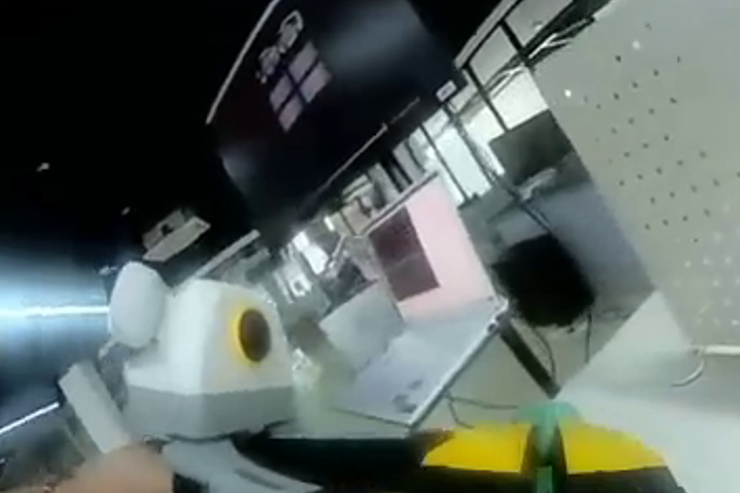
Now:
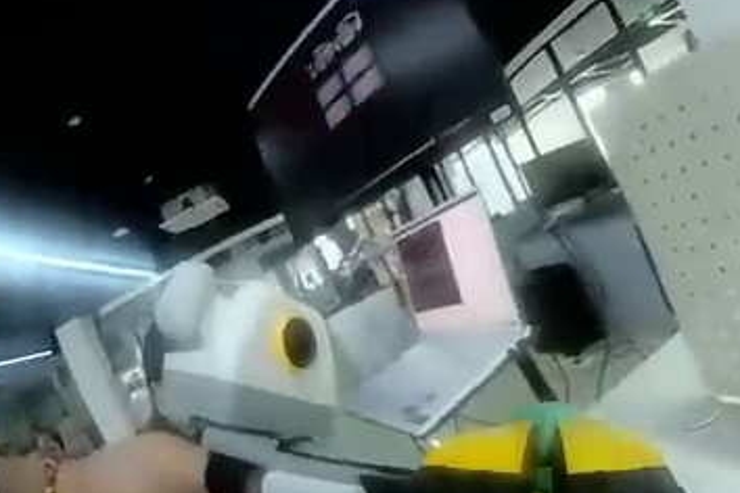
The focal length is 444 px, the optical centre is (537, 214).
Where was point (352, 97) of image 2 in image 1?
[302, 96]
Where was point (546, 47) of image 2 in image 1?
[501, 23]
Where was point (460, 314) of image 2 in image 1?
[439, 297]
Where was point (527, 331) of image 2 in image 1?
[505, 304]
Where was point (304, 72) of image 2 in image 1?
[254, 78]
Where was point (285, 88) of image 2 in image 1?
[239, 98]
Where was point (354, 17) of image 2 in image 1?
[295, 17]
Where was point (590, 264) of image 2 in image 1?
[568, 233]
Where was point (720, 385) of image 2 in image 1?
[701, 335]
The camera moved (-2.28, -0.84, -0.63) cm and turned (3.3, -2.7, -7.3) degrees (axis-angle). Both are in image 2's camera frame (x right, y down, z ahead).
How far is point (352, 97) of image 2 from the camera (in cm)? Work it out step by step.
Match in image 1: (302, 96)
Lens distortion: too large to triangulate
Estimated depth ≈ 66.5 cm
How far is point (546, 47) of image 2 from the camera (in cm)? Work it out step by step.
Match in image 1: (501, 23)
Lens distortion: too large to triangulate
Estimated depth ≈ 473.8 cm
